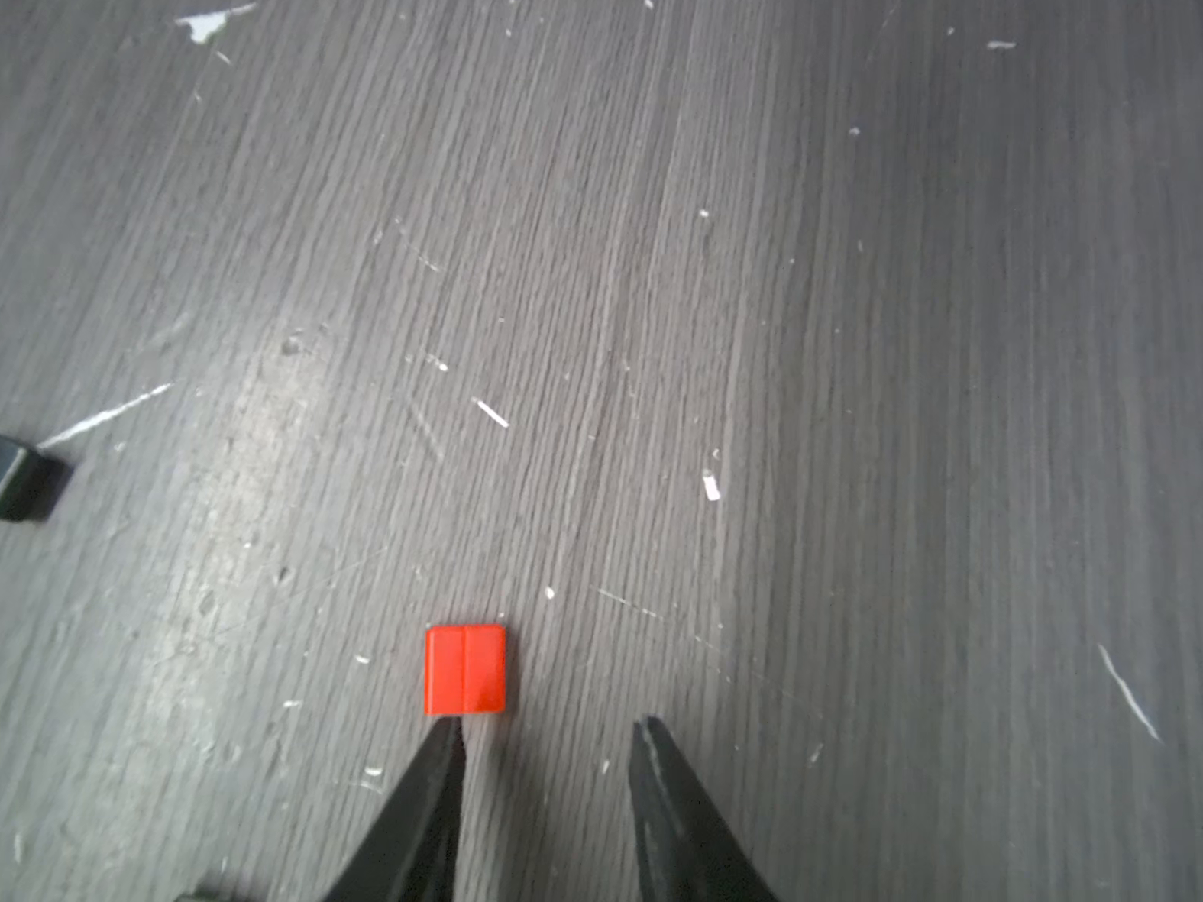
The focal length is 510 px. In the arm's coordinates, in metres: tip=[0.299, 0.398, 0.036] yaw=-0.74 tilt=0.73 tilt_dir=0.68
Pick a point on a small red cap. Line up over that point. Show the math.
Small red cap: at (464, 670)
Going straight down, the gripper lands at: (549, 717)
Gap right in the picture ≈ -0.019 m
Gap up in the picture ≈ 0.010 m
Picture right, in the arm's axes = (cos(yaw), sin(yaw)) = (cos(-0.74), sin(-0.74)) = (0.738, -0.674)
Picture up, in the arm's axes = (-sin(yaw), cos(yaw)) = (0.674, 0.738)
Move = gap right * picture right + gap up * picture up = -0.019 * (0.738, -0.674) + 0.010 * (0.674, 0.738) = (-0.007, 0.020) m
New position = tip + move = (0.299, 0.398) + (-0.007, 0.020) = (0.292, 0.418) m
Length of the move = sqrt((-0.007)^2 + 0.020^2) = 0.021 m
Lined up before the move (within 0.02 m)? 0.021 >= 0.02, so no
